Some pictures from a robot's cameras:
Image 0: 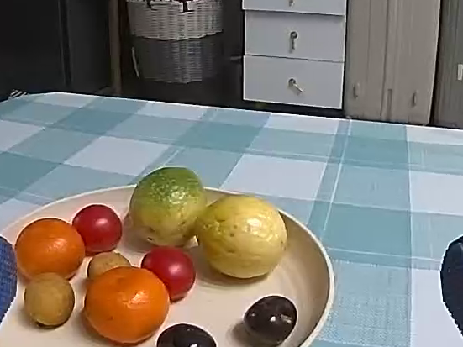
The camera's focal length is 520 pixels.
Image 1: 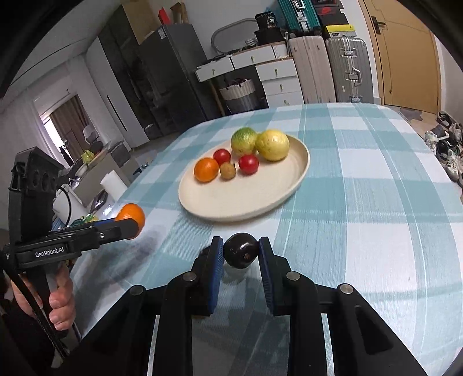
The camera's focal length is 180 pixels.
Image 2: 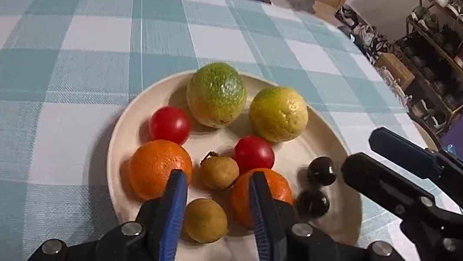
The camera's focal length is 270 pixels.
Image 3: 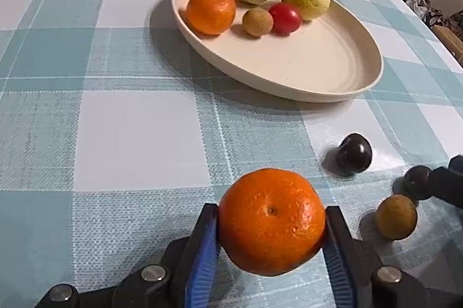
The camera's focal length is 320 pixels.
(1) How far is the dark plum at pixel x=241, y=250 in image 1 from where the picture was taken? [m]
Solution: About 0.116 meters from the camera.
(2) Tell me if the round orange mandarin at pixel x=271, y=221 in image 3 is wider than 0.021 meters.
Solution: yes
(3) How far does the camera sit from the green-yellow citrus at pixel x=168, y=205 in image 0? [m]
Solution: Estimated at 0.300 meters.
